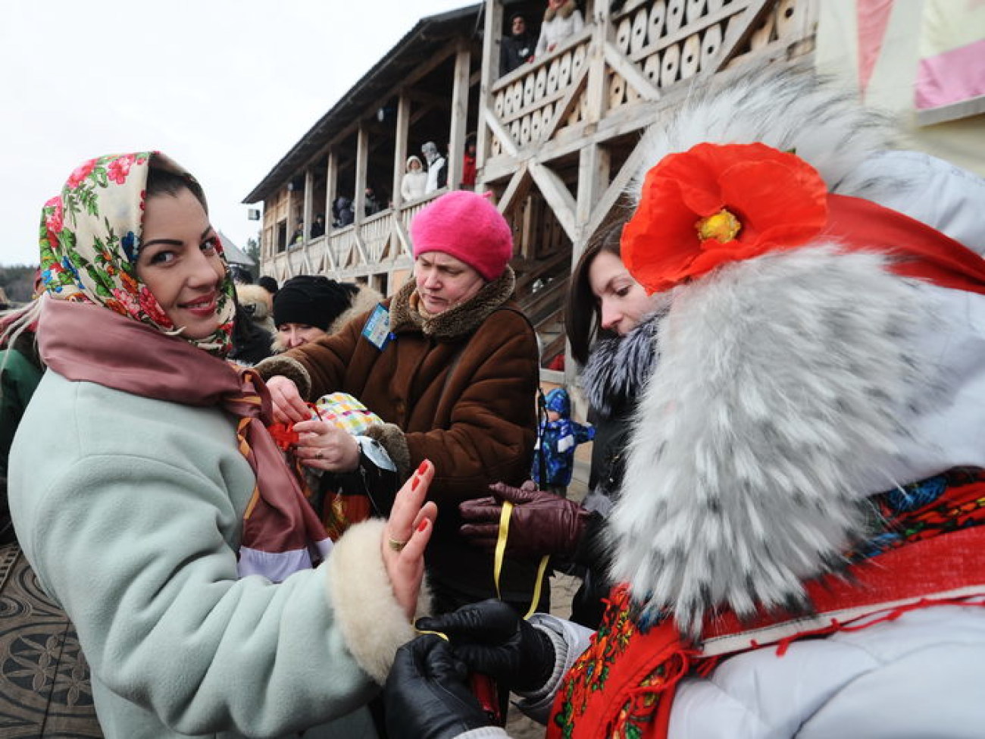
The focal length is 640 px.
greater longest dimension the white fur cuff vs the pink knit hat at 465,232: pink knit hat
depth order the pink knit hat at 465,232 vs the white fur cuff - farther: pink knit hat
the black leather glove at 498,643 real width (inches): 3
